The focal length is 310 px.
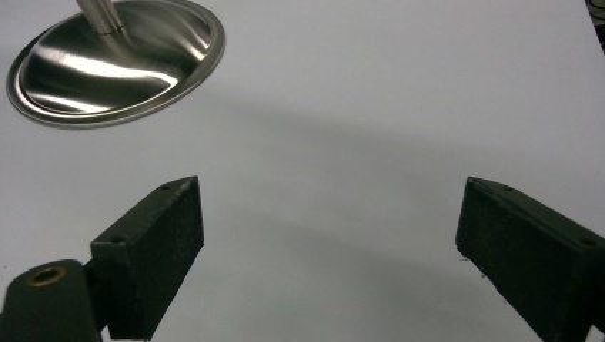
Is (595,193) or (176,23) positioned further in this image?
(176,23)

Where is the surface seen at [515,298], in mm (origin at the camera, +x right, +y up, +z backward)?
(49, -29, -70)

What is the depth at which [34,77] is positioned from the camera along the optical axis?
197 mm

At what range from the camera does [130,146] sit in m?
0.166

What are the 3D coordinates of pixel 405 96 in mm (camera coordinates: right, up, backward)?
(61, 44, -181)

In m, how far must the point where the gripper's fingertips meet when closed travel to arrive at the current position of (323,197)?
0.033

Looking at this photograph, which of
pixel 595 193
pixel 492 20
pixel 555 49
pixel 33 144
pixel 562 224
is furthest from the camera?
pixel 492 20

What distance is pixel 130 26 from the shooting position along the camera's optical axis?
0.715 feet

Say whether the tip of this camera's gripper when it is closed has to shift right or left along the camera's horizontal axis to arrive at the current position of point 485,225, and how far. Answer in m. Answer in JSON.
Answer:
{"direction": "right", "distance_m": 0.037}

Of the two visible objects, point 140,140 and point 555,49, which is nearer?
point 140,140

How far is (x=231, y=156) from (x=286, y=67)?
0.248ft

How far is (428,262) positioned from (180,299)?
0.100 metres

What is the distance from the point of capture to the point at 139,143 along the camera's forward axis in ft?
0.549

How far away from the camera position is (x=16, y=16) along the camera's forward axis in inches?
9.69

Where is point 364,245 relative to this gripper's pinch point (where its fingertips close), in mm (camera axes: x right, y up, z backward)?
(18, -25, -18)

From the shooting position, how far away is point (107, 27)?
0.696ft

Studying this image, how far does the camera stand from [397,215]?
0.453 ft

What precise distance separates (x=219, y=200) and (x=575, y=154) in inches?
6.98

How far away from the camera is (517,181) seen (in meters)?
0.146

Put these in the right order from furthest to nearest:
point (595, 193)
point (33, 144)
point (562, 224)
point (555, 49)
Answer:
point (555, 49) → point (33, 144) → point (595, 193) → point (562, 224)

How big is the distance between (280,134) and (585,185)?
0.148 meters

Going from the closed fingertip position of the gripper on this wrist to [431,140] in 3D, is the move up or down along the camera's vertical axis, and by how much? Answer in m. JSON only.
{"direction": "up", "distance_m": 0.022}

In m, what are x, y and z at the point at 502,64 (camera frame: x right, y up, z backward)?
(0.127, 0.067, -0.195)

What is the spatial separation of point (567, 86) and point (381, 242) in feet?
0.512

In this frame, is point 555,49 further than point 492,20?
No

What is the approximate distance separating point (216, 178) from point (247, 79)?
75 millimetres

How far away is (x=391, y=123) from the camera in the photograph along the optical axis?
169 millimetres
